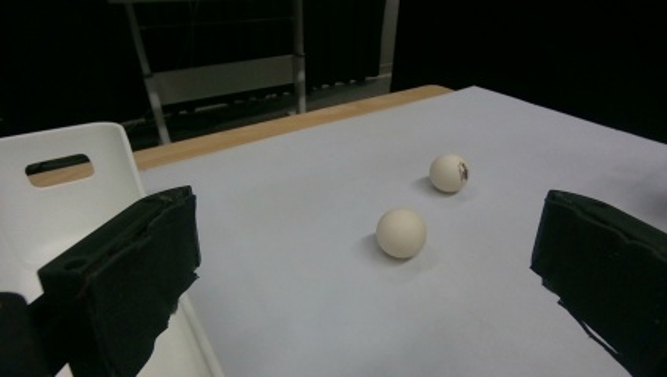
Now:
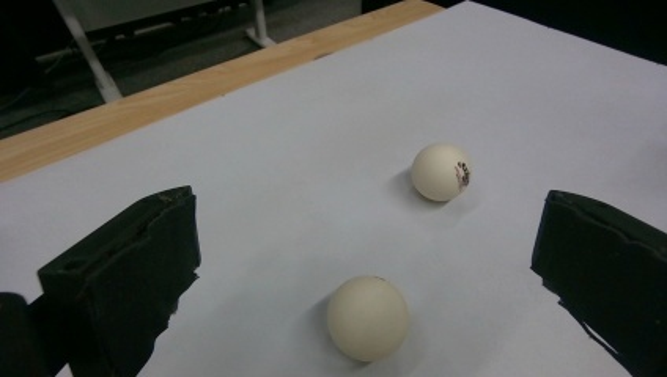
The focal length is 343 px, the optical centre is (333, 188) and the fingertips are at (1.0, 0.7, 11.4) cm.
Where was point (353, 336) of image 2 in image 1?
[393, 239]
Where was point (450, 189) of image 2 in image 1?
[455, 180]
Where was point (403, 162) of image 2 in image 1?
[422, 172]
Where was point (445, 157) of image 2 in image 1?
[451, 159]
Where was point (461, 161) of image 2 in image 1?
[462, 161]
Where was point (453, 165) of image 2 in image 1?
[456, 164]
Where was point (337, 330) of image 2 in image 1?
[383, 236]
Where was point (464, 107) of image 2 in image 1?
[468, 146]
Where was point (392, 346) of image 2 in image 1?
[416, 247]
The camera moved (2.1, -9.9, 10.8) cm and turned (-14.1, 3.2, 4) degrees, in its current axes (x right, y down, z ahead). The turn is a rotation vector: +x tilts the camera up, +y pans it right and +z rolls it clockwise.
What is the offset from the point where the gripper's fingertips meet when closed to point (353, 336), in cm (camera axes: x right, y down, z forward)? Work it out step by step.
In image 1: (393, 239)
Lens distortion: small
Without the rotation = (393, 239) rotated by (14.1, -3.2, -4) degrees = (374, 150)
Shift in y = 150 − 336 = -186 px
Pixels from centre = 150 − 188 = -38 px
Depth = (focal length × move down − pixels from centre × move ahead) / shift = (343 × (-9.9) − (-38) × 10.8) / (-186) = (-3395.7 − (-410.4)) / (-186) = -2985.3 / (-186) = 16.1 cm
Right of the camera = (x − centre x) × depth / focal length = (353 − 333) × 16.1 / 343 = 0.9 cm
Down from the camera = (y − centre y) × depth / focal length = (336 − 188) × 16.1 / 343 = 6.9 cm
From the fingertips = (right, down, depth) − fingertips = (0.9, 6.9, 16.1) − (1.0, 0.7, 11.4) = (-0.1, 6.2, 4.7) cm
Between the fingers? no
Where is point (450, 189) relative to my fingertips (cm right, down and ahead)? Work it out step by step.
In image 1: (455, 180)
Lens distortion: small
Without the rotation = (455, 180) rotated by (14.1, -3.2, -4) degrees = (434, 86)
Shift in y = 86 − 189 = -103 px
Pixels from centre = 86 − 188 = -102 px
Depth = (focal length × move down − pixels from centre × move ahead) / shift = (343 × (-9.9) − (-102) × 10.8) / (-103) = (-3395.7 − (-1101.6)) / (-103) = -2294.1 / (-103) = 22.3 cm
Right of the camera = (x − centre x) × depth / focal length = (450 − 333) × 22.3 / 343 = 7.6 cm
Down from the camera = (y − centre y) × depth / focal length = (189 − 188) × 22.3 / 343 = 0.1 cm
From the fingertips = (right, down, depth) − fingertips = (7.6, 0.1, 22.3) − (1.0, 0.7, 11.4) = (6.6, -0.6, 10.9) cm
Between the fingers? no
